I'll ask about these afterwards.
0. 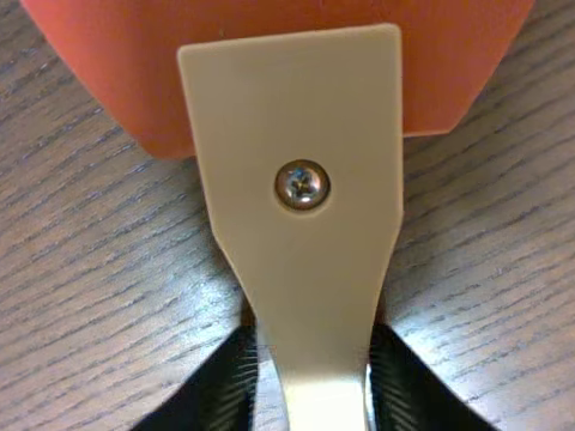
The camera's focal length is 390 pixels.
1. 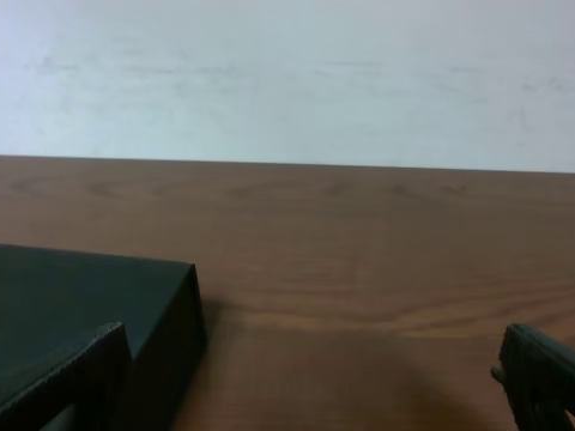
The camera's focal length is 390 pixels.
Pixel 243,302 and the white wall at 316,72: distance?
0.331 m
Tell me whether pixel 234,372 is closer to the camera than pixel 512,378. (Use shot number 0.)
Yes
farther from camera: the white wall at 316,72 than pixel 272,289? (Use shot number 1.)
Yes
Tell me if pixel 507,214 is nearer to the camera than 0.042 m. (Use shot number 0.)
No
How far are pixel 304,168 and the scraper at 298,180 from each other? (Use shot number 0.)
0.002 m
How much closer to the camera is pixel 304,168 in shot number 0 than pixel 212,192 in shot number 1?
0.480 m
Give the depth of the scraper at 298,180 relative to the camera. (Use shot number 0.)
0.062 m
